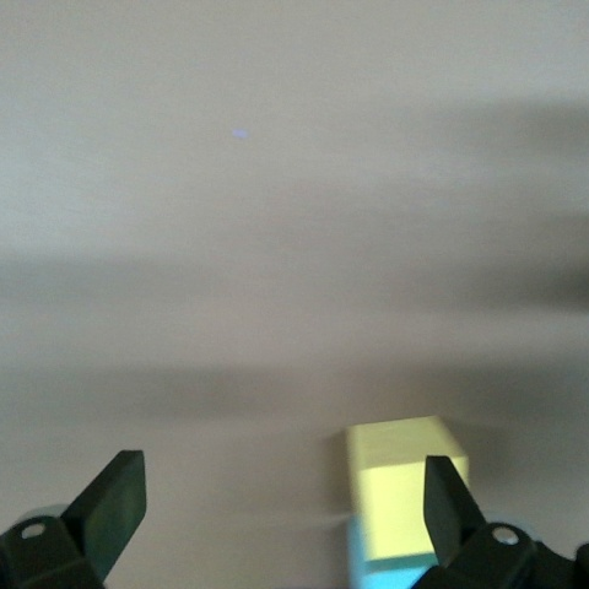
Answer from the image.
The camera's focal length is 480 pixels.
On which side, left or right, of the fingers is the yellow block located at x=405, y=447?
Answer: right
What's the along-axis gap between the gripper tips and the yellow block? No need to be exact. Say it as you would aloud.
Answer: thirteen centimetres
